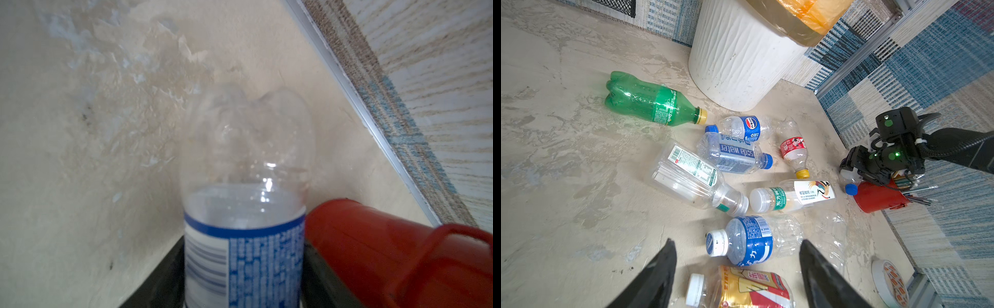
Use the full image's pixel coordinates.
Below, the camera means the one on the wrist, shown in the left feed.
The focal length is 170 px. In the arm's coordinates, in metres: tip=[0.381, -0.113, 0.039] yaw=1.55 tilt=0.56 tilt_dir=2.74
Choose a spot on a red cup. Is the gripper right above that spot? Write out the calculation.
Red cup: pixel (373, 253)
Where the gripper would land: (234, 234)
Offset right in the image ≈ 0.058 m
Offset up in the image ≈ 0.004 m
Image right, in the arm's axes = (cos(yaw), sin(yaw)) = (cos(1.55), sin(1.55)) = (0.021, 1.000)
Image up, in the arm's axes = (-sin(yaw), cos(yaw)) = (-1.000, 0.021)
Move = offset right × image right + offset up × image up = 0.058 × (0.021, 1.000) + 0.004 × (-1.000, 0.021) = (-0.003, 0.058) m
Goal = tip + move = (0.381, -0.113) + (-0.003, 0.058) = (0.378, -0.055) m
Distance to move = √((-0.003)² + 0.058²) = 0.058 m
Lined up (within 0.02 m)? 0.058 ≥ 0.02, so no
